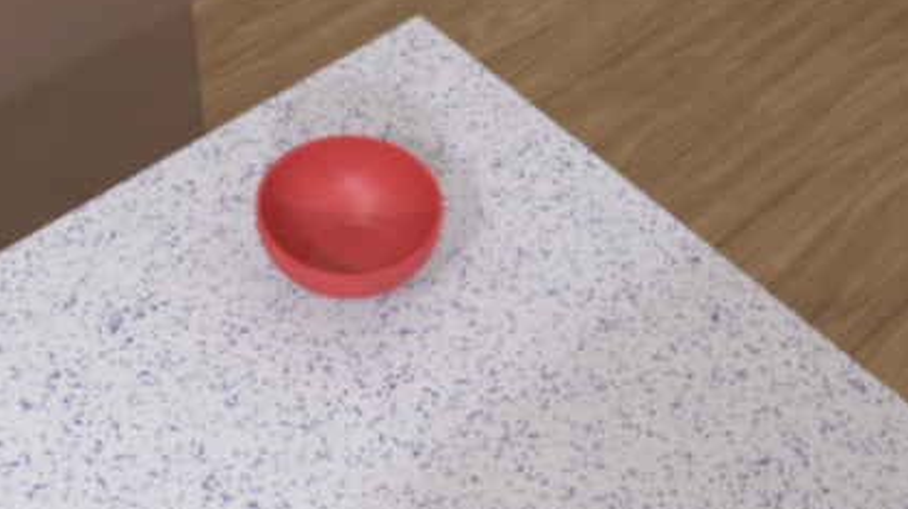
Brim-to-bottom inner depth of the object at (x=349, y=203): 0.054 m
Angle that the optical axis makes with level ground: 52°
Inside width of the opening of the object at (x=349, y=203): 0.119 m
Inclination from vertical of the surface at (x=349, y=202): 52°
